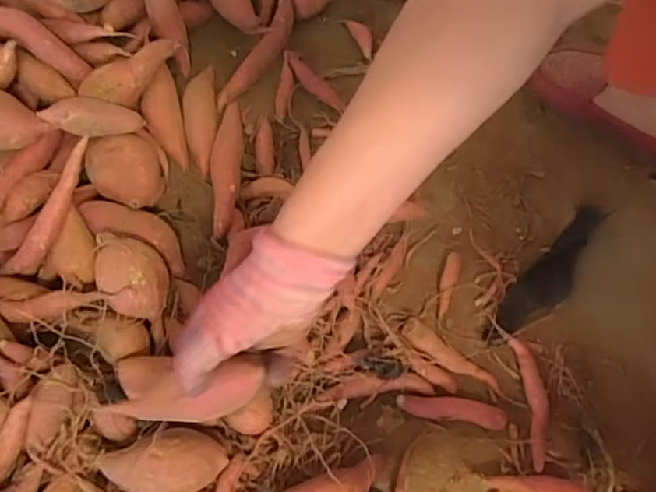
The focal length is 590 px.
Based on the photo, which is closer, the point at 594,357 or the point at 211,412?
the point at 211,412

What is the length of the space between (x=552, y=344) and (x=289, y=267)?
1.014ft

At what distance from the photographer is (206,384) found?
0.38m

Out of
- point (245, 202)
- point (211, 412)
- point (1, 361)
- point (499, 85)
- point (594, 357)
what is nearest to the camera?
point (499, 85)

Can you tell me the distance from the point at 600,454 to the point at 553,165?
0.961ft

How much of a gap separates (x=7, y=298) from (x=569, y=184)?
1.842 feet

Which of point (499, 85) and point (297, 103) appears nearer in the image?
point (499, 85)

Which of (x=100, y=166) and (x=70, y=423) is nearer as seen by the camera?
(x=70, y=423)

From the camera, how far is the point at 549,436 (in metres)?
0.51

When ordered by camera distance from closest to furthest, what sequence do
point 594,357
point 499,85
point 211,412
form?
point 499,85, point 211,412, point 594,357

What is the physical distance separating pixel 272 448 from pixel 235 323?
0.18 meters

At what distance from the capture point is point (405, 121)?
334 millimetres

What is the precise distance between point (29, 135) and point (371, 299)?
363 mm

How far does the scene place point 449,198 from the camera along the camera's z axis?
601 millimetres

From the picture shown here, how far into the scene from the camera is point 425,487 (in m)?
0.49

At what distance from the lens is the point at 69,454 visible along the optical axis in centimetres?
47.6

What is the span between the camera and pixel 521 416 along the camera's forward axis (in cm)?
51.3

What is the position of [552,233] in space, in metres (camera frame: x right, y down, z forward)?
(0.227, -0.013, 0.595)

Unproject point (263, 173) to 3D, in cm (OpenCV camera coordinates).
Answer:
(-6.7, -7.6, 61.2)

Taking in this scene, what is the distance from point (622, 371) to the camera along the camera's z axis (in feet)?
1.75

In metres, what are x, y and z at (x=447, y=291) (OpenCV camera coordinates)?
(0.113, 0.043, 0.553)

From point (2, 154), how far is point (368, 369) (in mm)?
402

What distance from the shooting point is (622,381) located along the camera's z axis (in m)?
0.53
